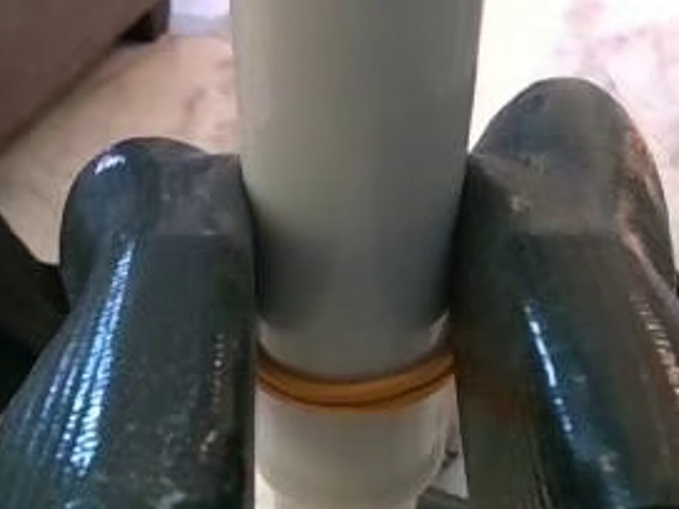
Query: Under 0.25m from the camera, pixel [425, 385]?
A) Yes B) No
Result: A) Yes
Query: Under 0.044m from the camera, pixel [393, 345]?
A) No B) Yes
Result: A) No
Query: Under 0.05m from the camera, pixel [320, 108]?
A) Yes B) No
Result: B) No
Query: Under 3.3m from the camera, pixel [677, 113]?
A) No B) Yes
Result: B) Yes
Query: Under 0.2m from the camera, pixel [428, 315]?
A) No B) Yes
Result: B) Yes
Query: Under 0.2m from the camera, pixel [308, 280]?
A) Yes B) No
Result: A) Yes
